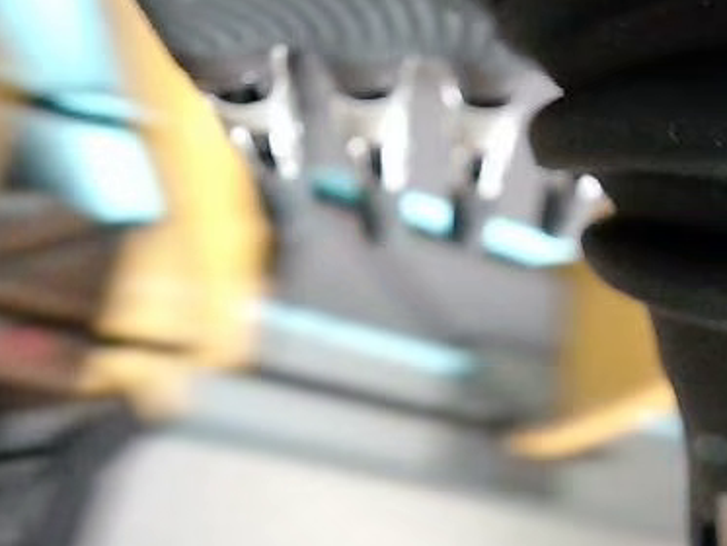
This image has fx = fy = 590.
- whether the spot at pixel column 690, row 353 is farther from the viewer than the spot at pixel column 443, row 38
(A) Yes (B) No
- B
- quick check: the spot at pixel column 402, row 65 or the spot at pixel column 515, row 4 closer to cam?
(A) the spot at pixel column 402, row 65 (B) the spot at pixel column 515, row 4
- B
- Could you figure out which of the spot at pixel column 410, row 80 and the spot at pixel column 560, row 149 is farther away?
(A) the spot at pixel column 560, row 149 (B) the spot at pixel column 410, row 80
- B
